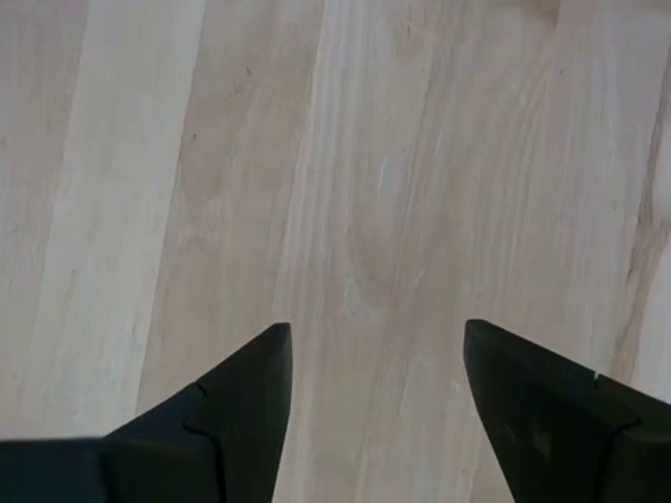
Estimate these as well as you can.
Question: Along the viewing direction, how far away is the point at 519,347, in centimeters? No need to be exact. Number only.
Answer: 9

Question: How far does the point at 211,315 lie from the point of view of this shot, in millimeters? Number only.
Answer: 181

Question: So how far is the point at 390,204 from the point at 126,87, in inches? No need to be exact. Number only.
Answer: 5

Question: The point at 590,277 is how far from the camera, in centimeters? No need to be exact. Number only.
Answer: 18

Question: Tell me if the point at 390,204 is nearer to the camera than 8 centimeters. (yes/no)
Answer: No.

